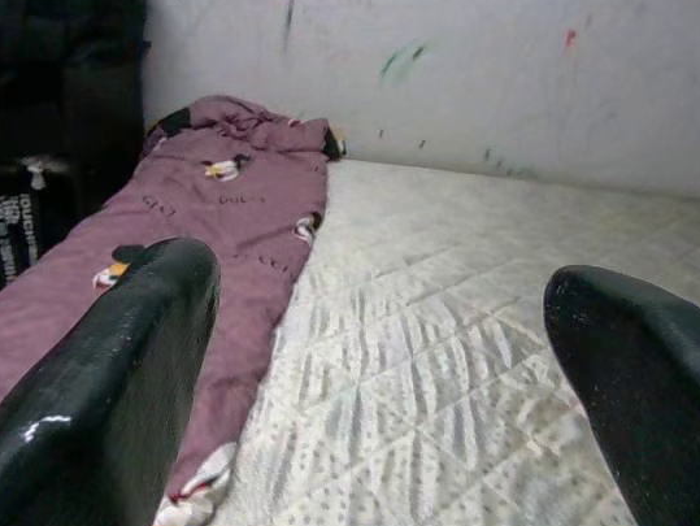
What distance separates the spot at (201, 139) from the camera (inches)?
It's roughly 51.0in from the lens.
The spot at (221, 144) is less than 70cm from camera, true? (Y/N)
N
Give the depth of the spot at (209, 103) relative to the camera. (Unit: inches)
Maybe 54.3in.
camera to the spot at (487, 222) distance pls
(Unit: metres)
About 1.175m from the camera.
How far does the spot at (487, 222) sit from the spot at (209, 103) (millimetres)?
About 781mm, straight-line.
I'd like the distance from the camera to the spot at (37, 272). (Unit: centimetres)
Depth: 80.5cm.
